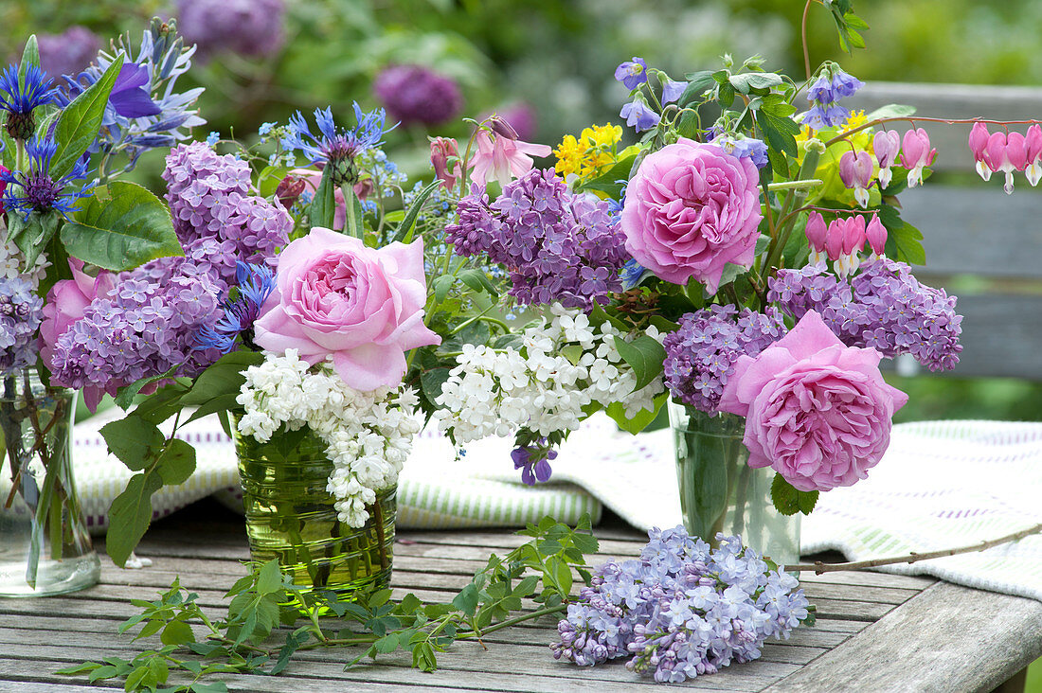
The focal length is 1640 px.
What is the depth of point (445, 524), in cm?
113.6
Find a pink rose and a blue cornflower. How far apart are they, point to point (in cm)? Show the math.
Pink rose: pixel (814, 406), depth ≈ 83.1 cm
Blue cornflower: pixel (335, 140), depth ≈ 90.2 cm
Gap in the image plane ≈ 29.0 cm
Depth gap = 90.2 − 83.1 = 7.1 cm
Straight-line distance = √(gap in the image plane² + depth gap²) = √(29.0² + 7.1²) = 29.9 cm
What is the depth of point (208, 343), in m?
0.865
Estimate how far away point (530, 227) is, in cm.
85.7
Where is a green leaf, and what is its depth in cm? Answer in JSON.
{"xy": [82, 121], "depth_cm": 90.8}
